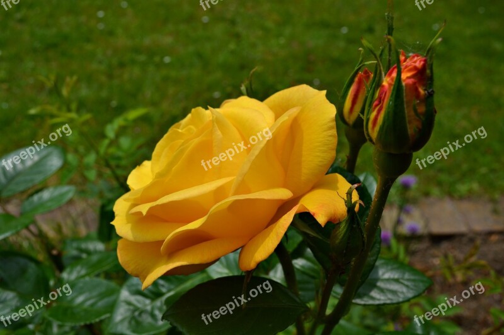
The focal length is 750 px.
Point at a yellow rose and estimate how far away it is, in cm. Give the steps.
Pixel: (227, 186)
Endpoints: (118, 251), (335, 124)
Size in the image = sqrt((335 - 118)^2 + (251 - 124)^2) = 251 px
Physical size: about 9.9 cm
Distance from the camera = focal length * physical size / size in the image = 750 * 9.9 / 251 = 29.6 cm
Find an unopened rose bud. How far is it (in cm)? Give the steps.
Pixel: (402, 107)
Endpoints: (389, 152), (417, 54)
Size in the image = sqrt((417 - 389)^2 + (152 - 54)^2) = 102 px
Physical size: about 3.6 cm
Distance from the camera = focal length * physical size / size in the image = 750 * 3.6 / 102 = 26.5 cm
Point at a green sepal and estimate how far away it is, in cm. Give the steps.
Pixel: (429, 98)
Endpoints: (419, 149), (444, 22)
Size in the image = sqrt((444 - 419)^2 + (149 - 22)^2) = 129 px
Physical size: about 4.5 cm
Distance from the camera = focal length * physical size / size in the image = 750 * 4.5 / 129 = 26.2 cm
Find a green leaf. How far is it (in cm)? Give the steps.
Pixel: (389, 285)
Endpoints: (334, 295), (428, 278)
Size in the image = sqrt((428 - 334)^2 + (295 - 278)^2) = 96 px
Physical size: about 4.7 cm
Distance from the camera = focal length * physical size / size in the image = 750 * 4.7 / 96 = 36.7 cm
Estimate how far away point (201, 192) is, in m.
0.282
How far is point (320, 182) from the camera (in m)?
0.302
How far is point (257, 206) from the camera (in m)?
0.290
